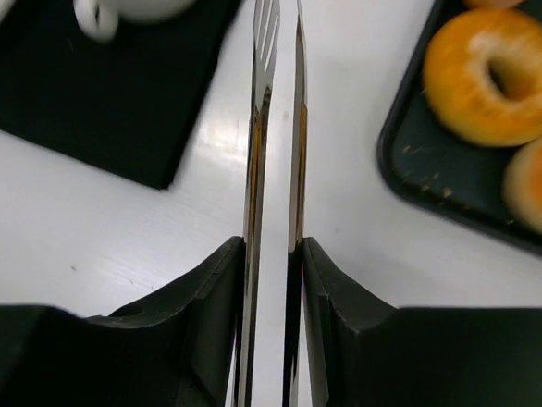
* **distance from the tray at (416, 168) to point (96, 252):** 257 mm.
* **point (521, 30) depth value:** 228 mm.
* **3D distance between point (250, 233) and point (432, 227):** 140 mm.
